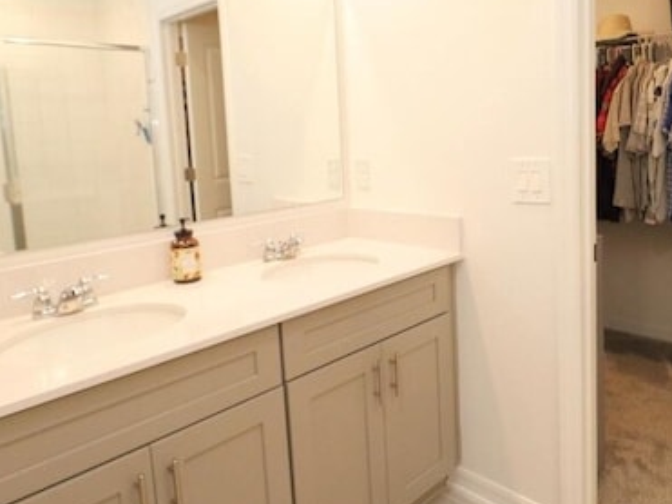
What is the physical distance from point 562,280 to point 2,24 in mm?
1640

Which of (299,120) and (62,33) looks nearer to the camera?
(62,33)

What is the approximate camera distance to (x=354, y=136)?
6.99ft

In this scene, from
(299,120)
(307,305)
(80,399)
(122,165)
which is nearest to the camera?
(80,399)

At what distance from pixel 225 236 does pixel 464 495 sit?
122cm

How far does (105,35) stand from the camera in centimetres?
162

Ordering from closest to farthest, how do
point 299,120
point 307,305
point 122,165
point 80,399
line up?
point 80,399, point 307,305, point 122,165, point 299,120

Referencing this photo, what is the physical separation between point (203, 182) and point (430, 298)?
33.1 inches

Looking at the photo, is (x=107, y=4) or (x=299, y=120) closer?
(x=107, y=4)

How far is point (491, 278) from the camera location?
1.79m

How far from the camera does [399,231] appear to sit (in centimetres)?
204

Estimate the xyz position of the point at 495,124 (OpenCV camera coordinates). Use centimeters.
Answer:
(50, -40, 166)

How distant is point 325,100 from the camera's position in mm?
2118

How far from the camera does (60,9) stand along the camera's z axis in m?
1.54

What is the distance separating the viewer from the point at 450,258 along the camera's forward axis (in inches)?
71.6

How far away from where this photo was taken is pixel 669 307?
9.73 ft

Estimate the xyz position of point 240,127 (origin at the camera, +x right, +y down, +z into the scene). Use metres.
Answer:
(-0.33, -0.44, 1.98)

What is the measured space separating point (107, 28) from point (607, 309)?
296 centimetres

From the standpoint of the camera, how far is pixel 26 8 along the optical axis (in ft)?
4.87

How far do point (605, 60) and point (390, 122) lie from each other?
1.46 m

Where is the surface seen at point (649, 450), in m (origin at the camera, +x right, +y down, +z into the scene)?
(1.22, 0.76, 2.14)

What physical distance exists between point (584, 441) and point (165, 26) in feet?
5.90
